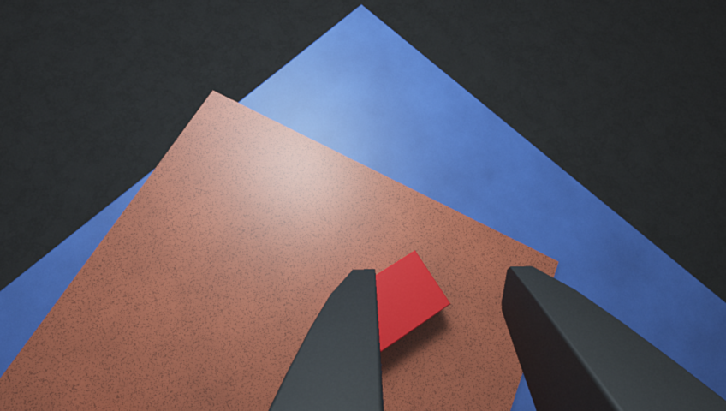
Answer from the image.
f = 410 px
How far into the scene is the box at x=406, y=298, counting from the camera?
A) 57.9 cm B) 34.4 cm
B

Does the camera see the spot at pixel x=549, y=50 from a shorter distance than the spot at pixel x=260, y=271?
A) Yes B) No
B

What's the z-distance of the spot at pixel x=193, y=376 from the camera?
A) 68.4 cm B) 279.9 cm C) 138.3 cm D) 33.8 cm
D

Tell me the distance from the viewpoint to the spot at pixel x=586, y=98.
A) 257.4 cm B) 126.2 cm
B

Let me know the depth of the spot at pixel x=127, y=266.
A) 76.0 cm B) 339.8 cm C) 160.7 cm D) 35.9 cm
D

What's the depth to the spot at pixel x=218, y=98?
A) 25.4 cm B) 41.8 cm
B

